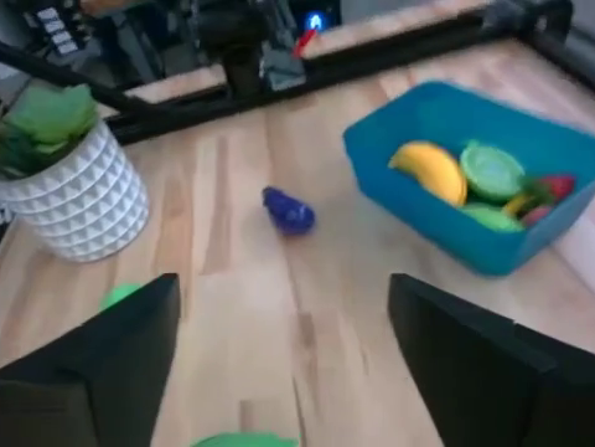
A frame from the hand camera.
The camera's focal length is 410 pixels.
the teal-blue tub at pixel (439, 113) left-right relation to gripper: right
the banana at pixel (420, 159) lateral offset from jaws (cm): right by 14.6
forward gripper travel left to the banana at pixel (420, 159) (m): 0.289
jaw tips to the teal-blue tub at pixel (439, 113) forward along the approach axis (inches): 13.4
